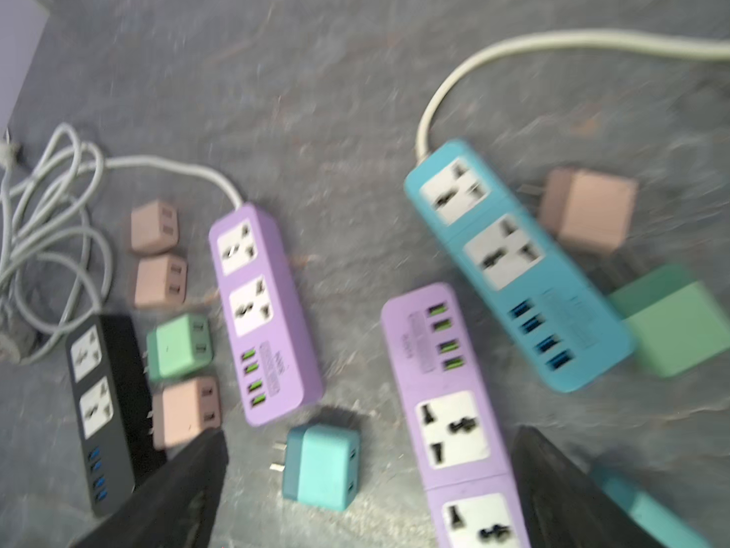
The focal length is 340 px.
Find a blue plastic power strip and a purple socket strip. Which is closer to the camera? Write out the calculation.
Blue plastic power strip: at (570, 333), depth ≈ 18.4 cm
Purple socket strip: at (275, 358), depth ≈ 23.9 cm
Compare the depths: 18.4 < 23.9
Closer to the camera: blue plastic power strip
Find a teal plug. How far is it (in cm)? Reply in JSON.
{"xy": [321, 458], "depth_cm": 21.6}
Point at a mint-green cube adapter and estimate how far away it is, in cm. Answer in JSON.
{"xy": [179, 342], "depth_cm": 27.9}
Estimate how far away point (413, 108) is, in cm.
28.6
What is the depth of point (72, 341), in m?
0.32
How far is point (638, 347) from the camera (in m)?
0.18
